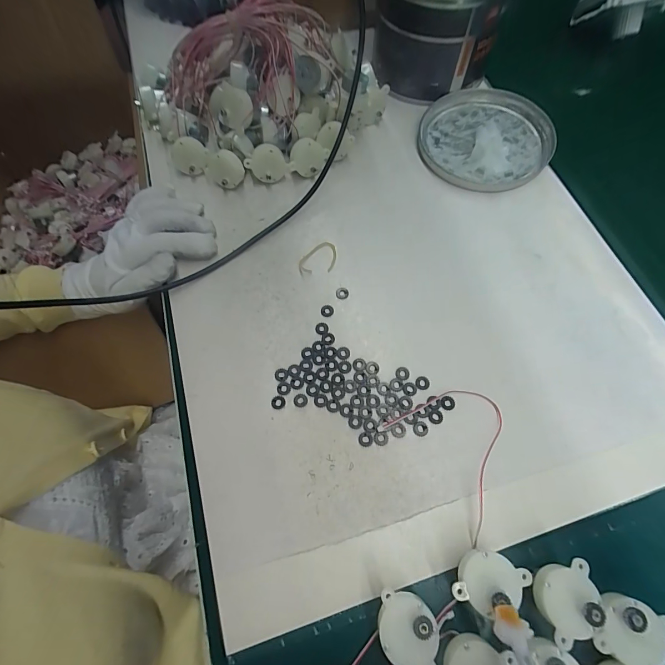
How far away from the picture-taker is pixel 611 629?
18.5cm

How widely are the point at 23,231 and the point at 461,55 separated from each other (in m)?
0.642

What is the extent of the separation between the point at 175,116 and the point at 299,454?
1.119ft

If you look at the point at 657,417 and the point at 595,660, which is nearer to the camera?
the point at 595,660

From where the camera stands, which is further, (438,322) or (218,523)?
(438,322)

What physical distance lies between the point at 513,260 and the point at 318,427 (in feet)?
0.722

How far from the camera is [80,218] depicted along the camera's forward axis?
52.8 centimetres

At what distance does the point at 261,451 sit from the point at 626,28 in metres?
0.607

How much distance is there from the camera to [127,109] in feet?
1.849

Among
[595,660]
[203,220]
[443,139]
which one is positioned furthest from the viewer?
[443,139]

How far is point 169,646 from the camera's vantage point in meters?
0.272

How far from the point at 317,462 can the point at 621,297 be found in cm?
28.3

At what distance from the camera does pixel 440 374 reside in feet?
0.869

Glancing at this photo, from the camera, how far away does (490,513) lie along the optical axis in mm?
229

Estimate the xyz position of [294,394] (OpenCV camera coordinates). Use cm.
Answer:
(-2.9, 4.8, 26.2)

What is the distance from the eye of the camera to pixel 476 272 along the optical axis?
0.299 meters

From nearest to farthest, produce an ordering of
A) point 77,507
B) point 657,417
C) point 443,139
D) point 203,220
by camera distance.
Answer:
point 77,507, point 657,417, point 203,220, point 443,139

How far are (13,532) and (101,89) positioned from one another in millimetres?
651

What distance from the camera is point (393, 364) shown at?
26.8cm

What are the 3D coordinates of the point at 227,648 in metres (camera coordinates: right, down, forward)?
(-0.063, 0.191, 0.207)

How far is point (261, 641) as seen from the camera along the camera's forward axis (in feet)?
0.684

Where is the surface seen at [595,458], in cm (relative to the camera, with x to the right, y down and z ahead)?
(18.4, 8.8, 23.9)

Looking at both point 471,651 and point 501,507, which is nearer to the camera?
point 471,651
